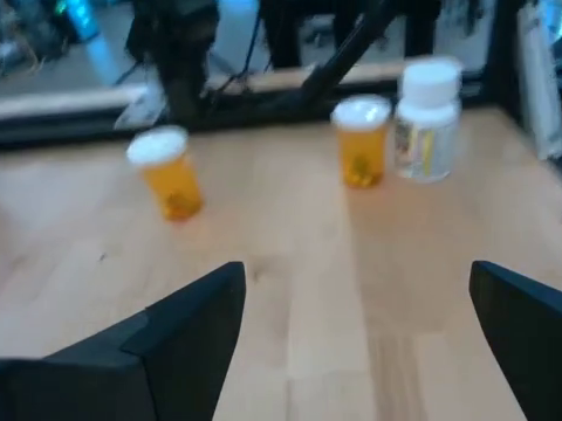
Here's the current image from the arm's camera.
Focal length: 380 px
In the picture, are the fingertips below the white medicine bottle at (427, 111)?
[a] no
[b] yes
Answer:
[b] yes
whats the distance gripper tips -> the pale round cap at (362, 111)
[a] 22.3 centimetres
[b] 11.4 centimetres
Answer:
[a] 22.3 centimetres
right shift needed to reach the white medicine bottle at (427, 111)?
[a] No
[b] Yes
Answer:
[b] Yes
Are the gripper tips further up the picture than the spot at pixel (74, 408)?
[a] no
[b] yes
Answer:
[b] yes
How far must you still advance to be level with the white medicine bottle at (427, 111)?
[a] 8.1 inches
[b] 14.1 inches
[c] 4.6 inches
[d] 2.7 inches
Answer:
[a] 8.1 inches
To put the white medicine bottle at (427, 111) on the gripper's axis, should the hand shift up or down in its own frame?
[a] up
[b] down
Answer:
[a] up
